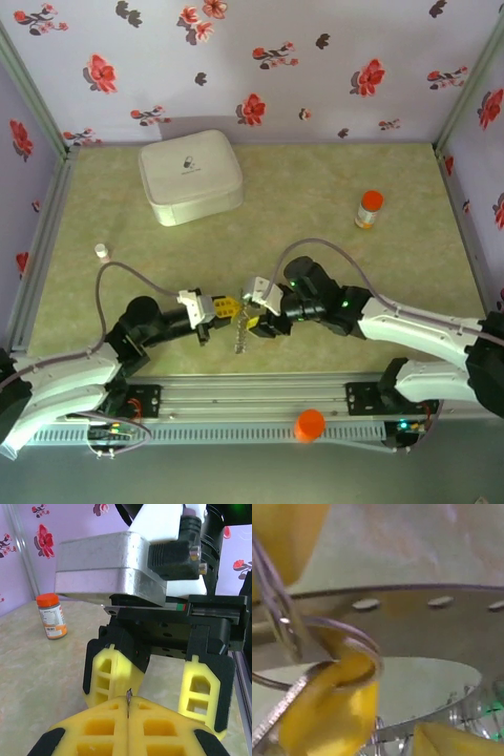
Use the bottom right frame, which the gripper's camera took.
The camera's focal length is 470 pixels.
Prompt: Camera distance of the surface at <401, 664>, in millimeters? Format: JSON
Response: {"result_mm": 226}

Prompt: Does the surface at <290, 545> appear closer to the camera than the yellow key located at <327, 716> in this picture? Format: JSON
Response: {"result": true}

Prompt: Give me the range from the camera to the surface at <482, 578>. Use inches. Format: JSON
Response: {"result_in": 9.7}

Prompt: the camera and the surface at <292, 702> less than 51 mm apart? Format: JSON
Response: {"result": false}

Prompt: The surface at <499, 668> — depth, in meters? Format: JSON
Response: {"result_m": 0.122}

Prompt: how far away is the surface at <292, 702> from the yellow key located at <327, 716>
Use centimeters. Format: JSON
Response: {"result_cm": 0.7}

